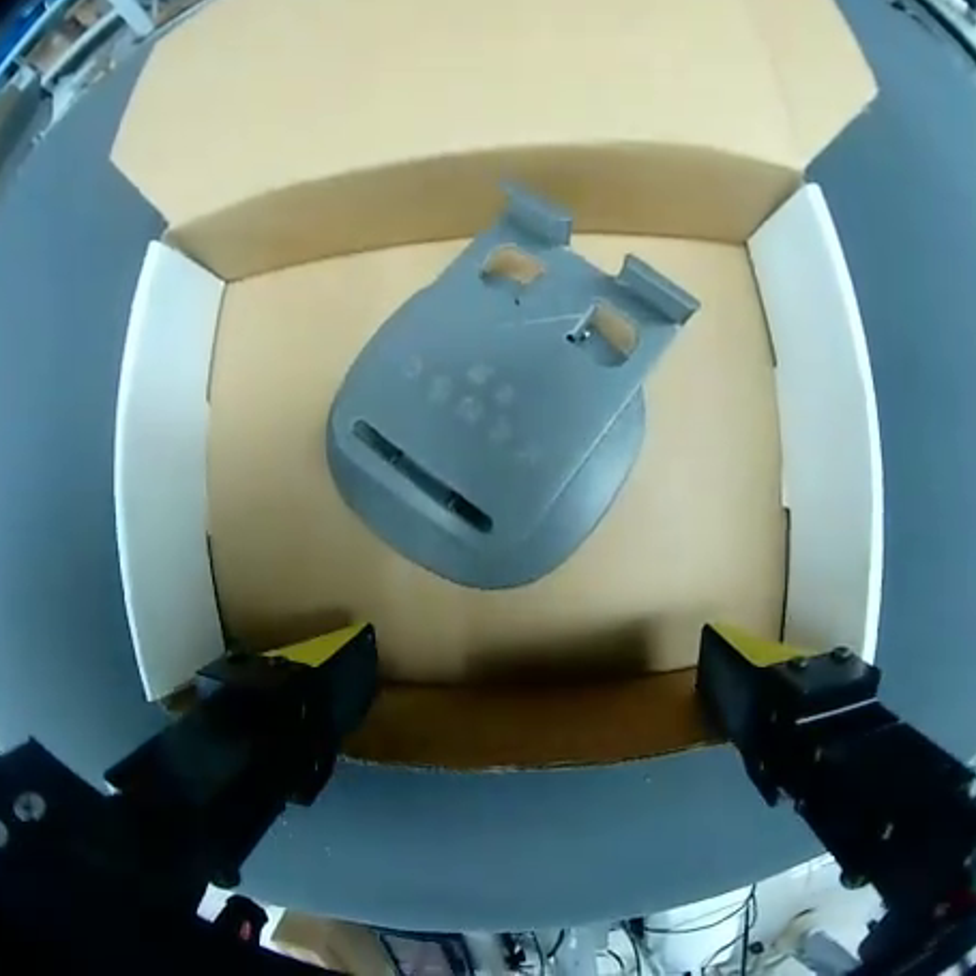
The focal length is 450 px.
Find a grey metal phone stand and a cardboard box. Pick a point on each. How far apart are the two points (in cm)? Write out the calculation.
Grey metal phone stand: pixel (485, 430), depth ≈ 11.2 cm
Cardboard box: pixel (170, 485), depth ≈ 10.8 cm
Offset across the image ≈ 10.4 cm
Depth offset = 11.2 - 10.8 = 0.4 cm
Distance = √(offset across the image² + depth offset²) = √(10.4² + 0.4²) = 10.4 cm
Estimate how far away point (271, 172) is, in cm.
9.0
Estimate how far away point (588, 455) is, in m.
0.113
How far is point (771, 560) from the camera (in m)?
0.128
